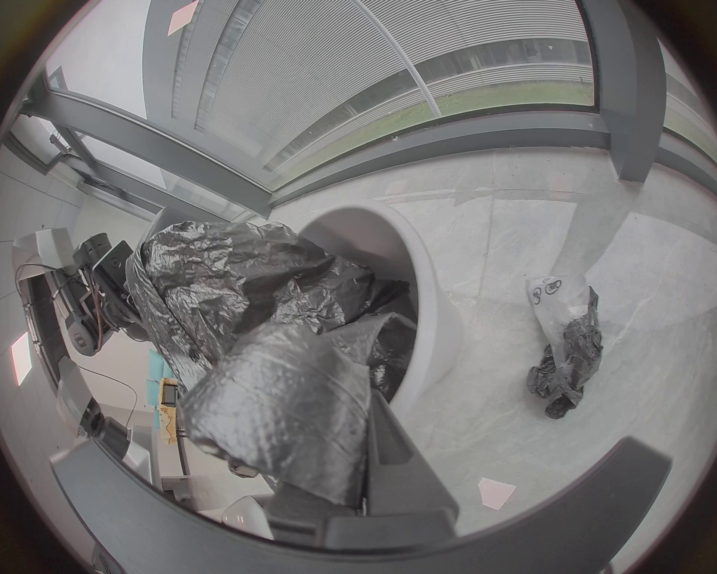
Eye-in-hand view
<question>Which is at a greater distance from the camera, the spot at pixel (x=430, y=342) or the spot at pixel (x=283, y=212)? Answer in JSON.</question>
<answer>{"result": "spot at pixel (x=283, y=212)"}</answer>
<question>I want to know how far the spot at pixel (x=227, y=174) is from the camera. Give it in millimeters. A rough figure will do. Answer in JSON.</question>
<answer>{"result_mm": 856}</answer>
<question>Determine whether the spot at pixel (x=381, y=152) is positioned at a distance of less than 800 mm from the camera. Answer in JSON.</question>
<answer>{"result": true}</answer>
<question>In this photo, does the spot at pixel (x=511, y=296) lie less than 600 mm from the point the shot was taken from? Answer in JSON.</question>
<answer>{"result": true}</answer>
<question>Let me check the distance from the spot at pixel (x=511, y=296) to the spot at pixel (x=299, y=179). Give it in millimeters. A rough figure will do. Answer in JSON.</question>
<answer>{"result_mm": 943}</answer>
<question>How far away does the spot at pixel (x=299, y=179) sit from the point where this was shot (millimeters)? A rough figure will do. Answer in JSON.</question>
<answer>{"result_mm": 834}</answer>
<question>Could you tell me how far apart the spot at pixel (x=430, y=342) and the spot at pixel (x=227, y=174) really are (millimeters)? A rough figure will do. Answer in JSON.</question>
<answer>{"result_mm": 1259}</answer>
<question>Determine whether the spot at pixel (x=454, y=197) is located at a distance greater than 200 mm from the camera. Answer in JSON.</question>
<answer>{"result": true}</answer>
